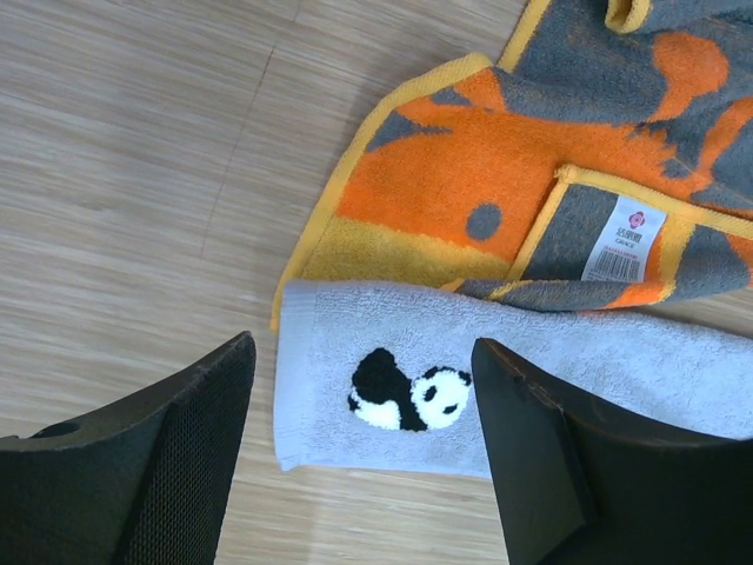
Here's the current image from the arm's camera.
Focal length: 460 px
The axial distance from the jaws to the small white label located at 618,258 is 9 cm.
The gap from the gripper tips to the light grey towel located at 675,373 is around 23 cm.
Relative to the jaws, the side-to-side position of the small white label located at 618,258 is 13 cm right.
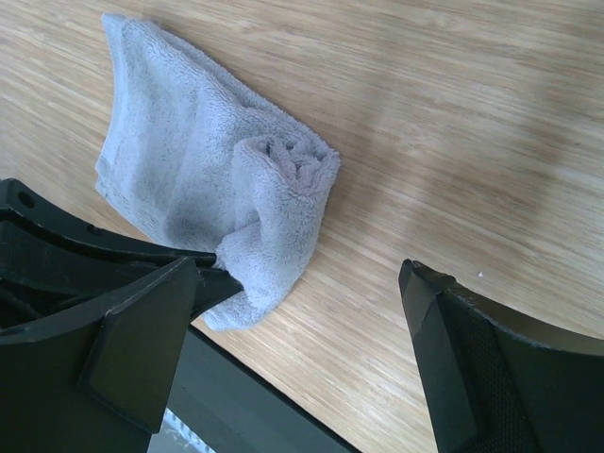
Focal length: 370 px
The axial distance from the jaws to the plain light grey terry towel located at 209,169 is 8 cm.
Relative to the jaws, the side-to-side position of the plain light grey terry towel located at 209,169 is 5 cm left.
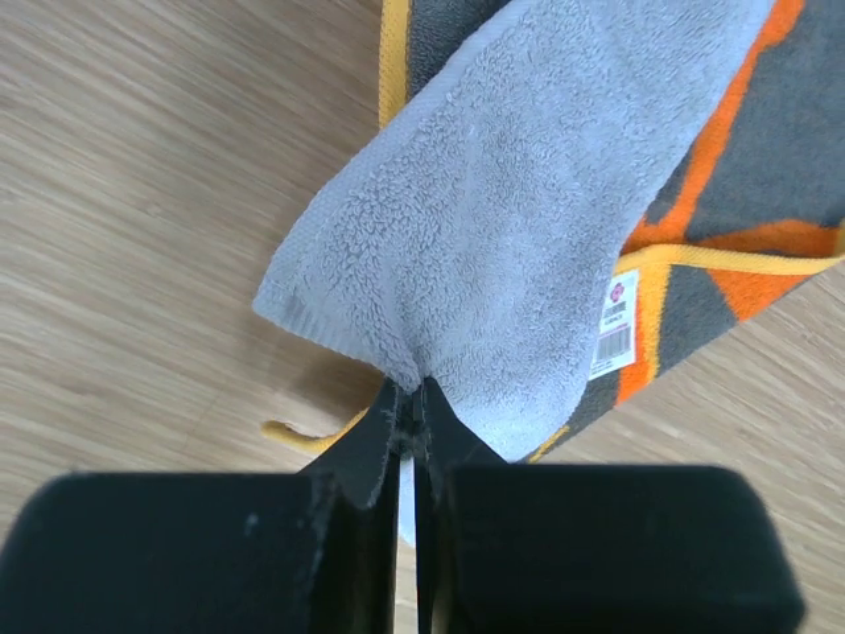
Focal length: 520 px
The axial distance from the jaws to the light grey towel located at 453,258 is 4 cm.
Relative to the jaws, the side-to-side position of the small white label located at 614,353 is 9 cm right.
